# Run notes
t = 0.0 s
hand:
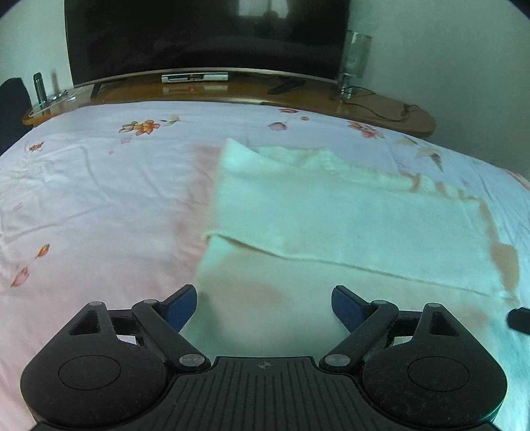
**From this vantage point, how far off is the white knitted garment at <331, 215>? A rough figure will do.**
~24cm

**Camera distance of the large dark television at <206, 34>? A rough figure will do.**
~65cm

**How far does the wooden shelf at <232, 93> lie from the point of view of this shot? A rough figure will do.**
~75cm

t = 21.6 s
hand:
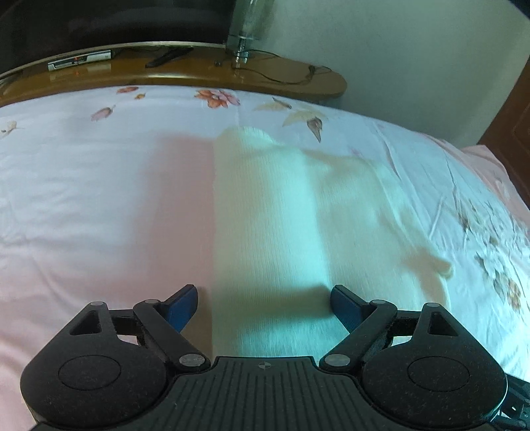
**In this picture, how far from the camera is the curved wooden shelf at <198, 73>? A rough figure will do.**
~58cm

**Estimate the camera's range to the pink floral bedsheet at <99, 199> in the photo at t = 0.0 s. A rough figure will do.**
~23cm

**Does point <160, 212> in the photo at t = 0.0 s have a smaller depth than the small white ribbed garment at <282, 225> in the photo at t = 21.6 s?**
nope

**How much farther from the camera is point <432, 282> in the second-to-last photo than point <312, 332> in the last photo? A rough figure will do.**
5cm

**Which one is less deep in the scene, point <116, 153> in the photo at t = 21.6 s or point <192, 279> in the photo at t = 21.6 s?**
point <192, 279> in the photo at t = 21.6 s

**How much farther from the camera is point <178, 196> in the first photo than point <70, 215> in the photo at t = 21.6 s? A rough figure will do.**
9cm

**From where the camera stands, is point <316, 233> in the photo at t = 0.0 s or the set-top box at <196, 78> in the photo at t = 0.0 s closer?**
point <316, 233> in the photo at t = 0.0 s

